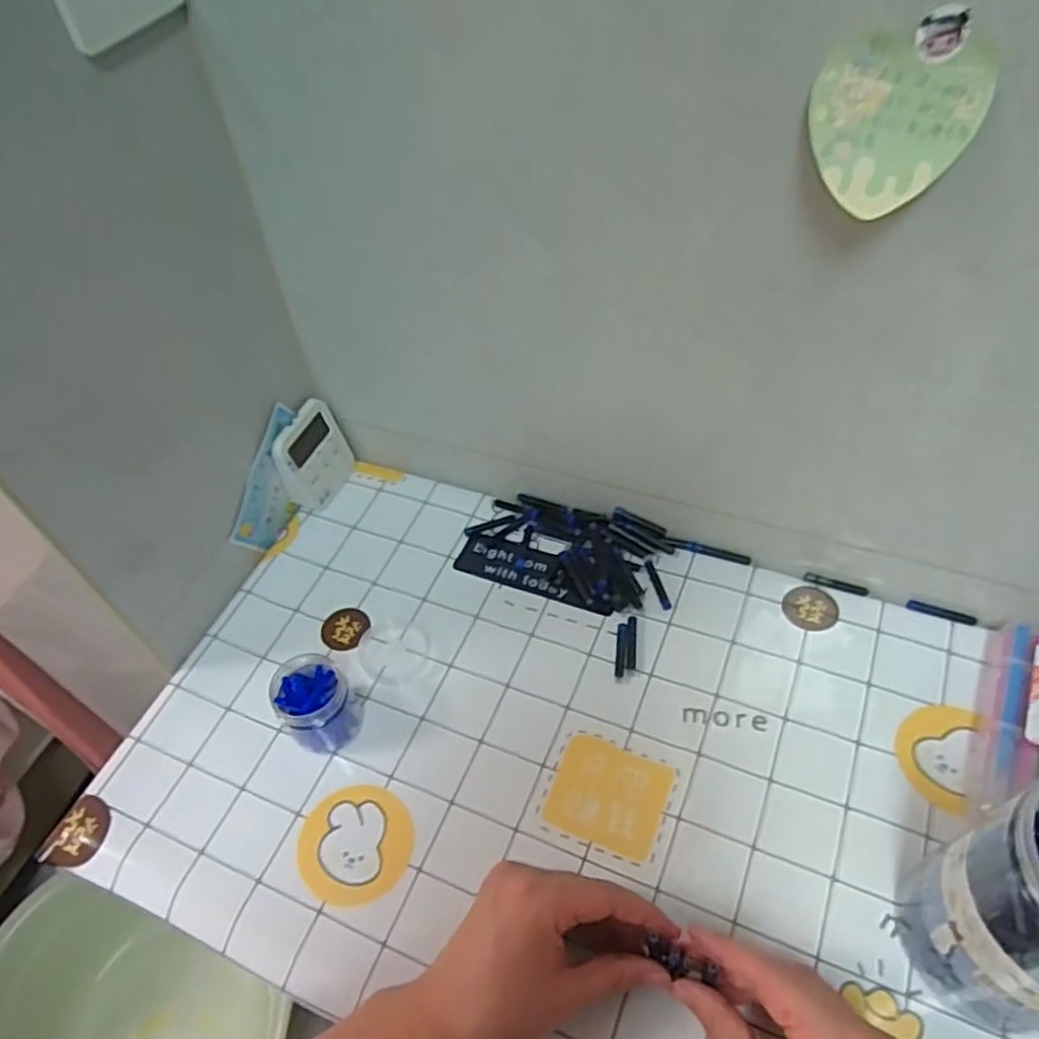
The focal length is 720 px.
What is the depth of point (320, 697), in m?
0.481
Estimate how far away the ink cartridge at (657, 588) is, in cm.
57.4
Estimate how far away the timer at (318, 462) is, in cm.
64.2
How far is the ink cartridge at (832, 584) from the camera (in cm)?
56.4
